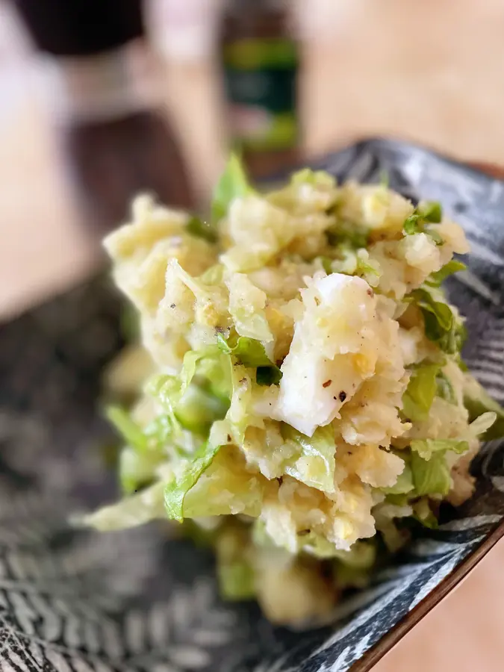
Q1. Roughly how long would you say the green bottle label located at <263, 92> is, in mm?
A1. About 46 millimetres.

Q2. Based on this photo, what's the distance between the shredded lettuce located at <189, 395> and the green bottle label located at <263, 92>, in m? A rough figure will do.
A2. I get 0.23 metres.

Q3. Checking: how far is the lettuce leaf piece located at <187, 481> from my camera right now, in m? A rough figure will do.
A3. Roughly 0.21 metres.

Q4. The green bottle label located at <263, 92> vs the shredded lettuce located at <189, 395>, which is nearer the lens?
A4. The shredded lettuce is nearer.

